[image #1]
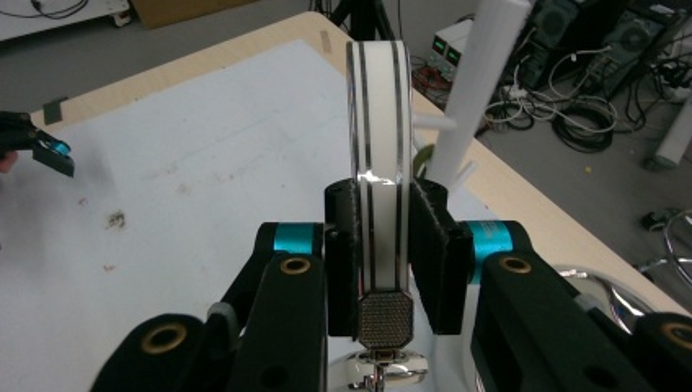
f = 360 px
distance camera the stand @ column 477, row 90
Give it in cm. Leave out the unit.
17
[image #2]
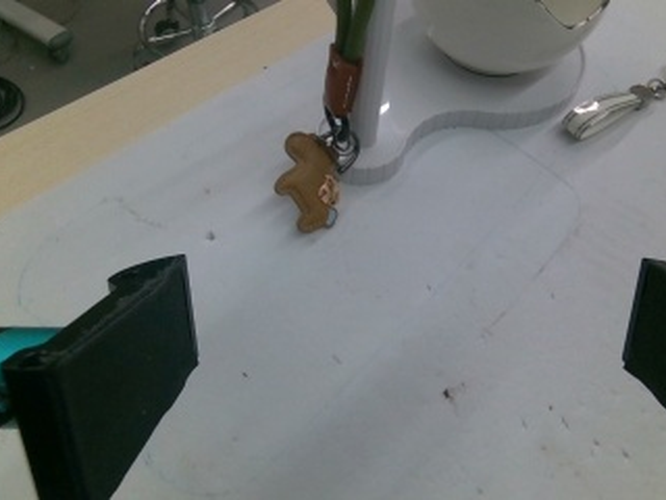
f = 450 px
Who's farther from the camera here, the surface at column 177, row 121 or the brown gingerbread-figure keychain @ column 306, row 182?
surface at column 177, row 121
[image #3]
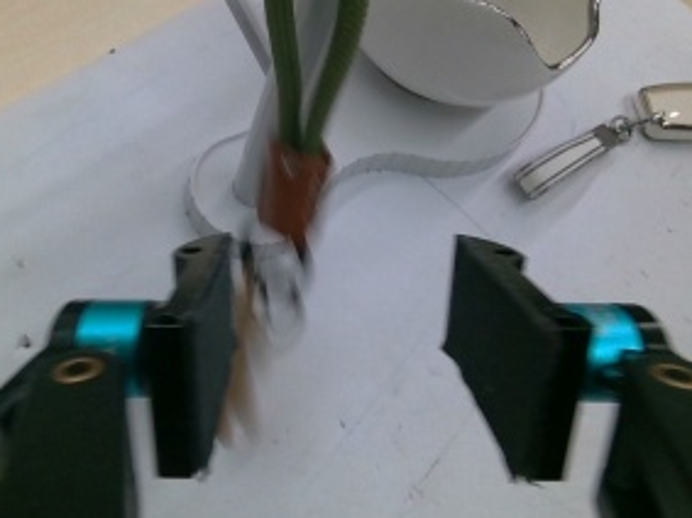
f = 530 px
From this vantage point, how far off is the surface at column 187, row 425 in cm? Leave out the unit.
8
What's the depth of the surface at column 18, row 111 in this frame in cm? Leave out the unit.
23
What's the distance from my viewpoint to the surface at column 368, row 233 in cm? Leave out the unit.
26
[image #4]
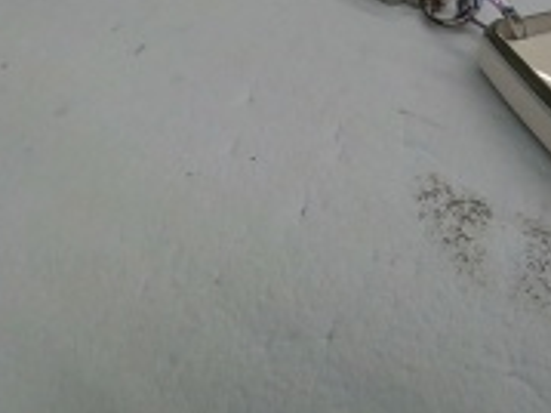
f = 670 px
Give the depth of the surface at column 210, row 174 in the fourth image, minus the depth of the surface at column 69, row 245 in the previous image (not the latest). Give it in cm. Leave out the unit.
-3
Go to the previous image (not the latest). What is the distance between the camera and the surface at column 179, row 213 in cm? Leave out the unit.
23
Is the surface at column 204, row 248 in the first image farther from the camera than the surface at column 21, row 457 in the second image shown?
yes
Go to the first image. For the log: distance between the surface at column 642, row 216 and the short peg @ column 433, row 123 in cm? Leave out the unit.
133
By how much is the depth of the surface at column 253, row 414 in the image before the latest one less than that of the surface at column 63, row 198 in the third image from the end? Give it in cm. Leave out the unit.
7
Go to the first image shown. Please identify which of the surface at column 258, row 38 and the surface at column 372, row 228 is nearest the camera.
surface at column 372, row 228
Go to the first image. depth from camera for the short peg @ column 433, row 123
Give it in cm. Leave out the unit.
18
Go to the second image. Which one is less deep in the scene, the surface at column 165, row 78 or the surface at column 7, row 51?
surface at column 165, row 78
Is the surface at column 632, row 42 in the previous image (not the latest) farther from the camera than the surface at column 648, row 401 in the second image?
yes
